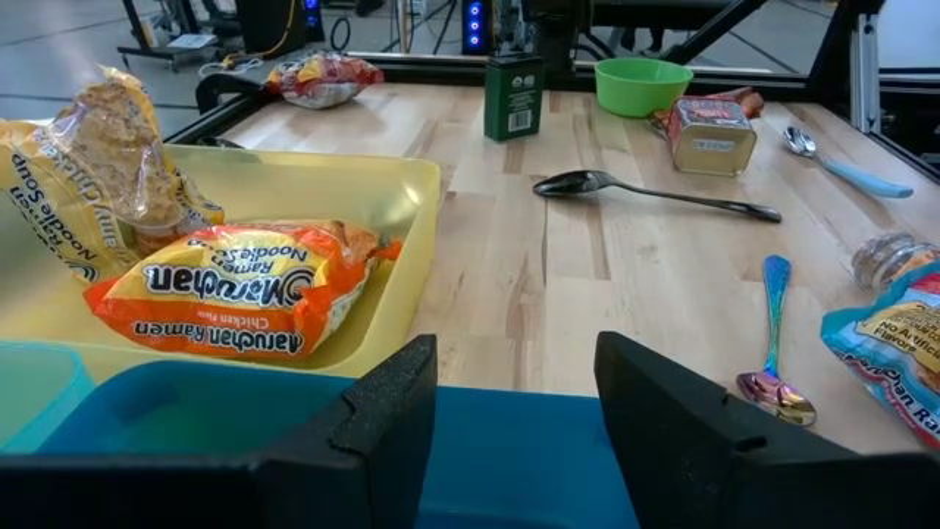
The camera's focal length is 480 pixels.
A hand sweeping in sideways from the left side of the frame would come level with which one first, the ramen packet located at (246, 291) or the spice jar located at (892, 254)? Answer: The ramen packet.
Imagine looking back at the camera from the far side of the scene. Would the spice jar be on your left or right compared to the ramen packet located at (246, 291)? Answer: Left.
